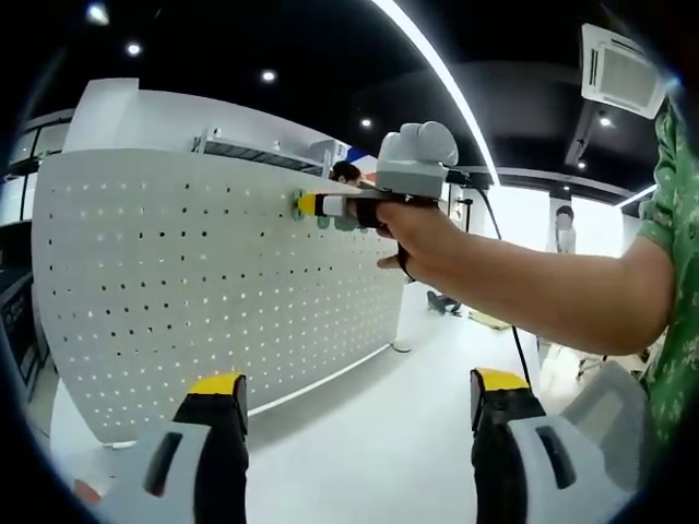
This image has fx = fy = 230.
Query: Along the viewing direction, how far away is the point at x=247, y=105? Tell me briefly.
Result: The point at x=247, y=105 appears at a camera distance of 85.1 inches.
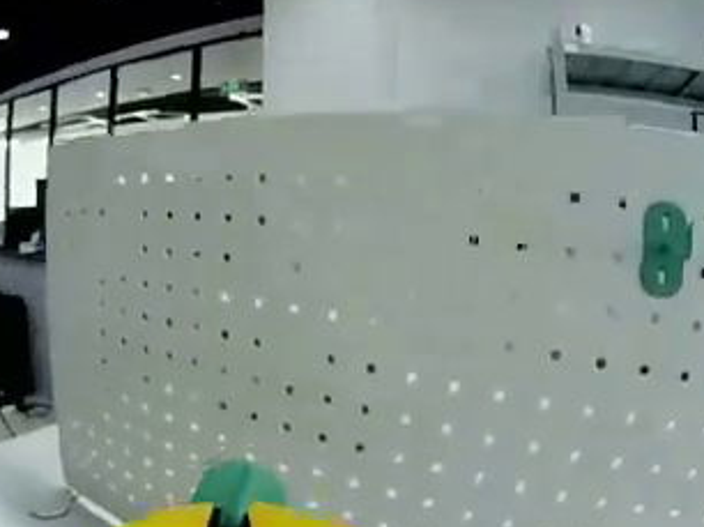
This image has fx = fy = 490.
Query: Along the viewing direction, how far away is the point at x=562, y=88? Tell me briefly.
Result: The point at x=562, y=88 appears at a camera distance of 70.6 inches.
